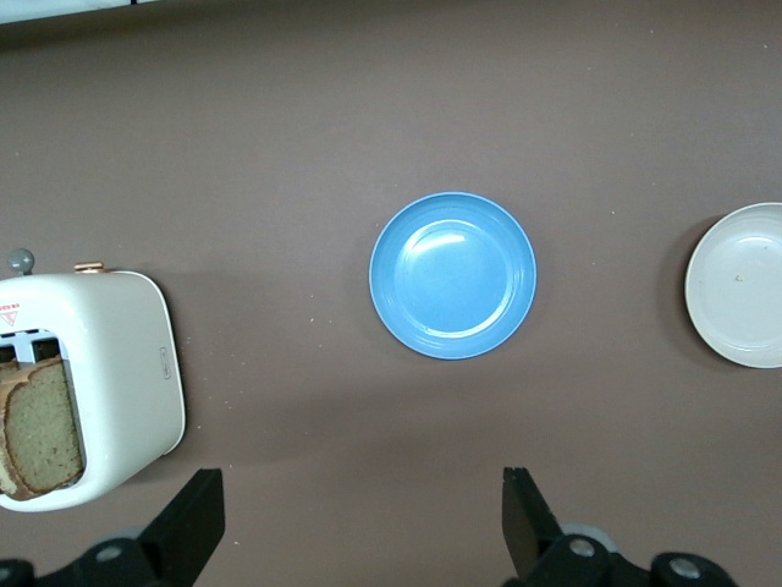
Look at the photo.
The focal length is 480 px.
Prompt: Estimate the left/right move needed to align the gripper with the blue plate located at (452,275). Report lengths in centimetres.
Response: 7.9 to the right

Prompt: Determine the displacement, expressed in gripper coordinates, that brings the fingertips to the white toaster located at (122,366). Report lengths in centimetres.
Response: 26.7 to the left, 3.3 down, 31.0 forward

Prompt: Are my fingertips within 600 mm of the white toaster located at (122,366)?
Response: Yes.

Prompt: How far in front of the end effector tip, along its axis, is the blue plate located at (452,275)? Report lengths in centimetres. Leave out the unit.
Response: 42.2

